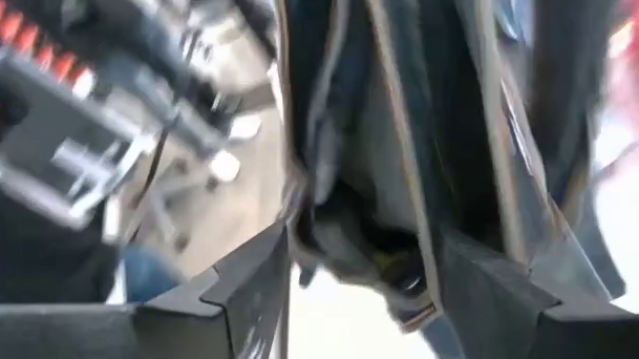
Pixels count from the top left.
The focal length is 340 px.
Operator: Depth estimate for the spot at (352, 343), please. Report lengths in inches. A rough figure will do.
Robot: 20 inches.
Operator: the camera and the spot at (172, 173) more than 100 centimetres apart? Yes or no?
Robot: Yes.
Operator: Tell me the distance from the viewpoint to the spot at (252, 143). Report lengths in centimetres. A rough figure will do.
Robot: 219 centimetres.
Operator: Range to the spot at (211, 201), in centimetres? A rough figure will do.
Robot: 205 centimetres.
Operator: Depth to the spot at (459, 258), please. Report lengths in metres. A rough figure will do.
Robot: 0.08 metres.
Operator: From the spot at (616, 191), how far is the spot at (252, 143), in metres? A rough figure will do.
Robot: 1.94 metres.
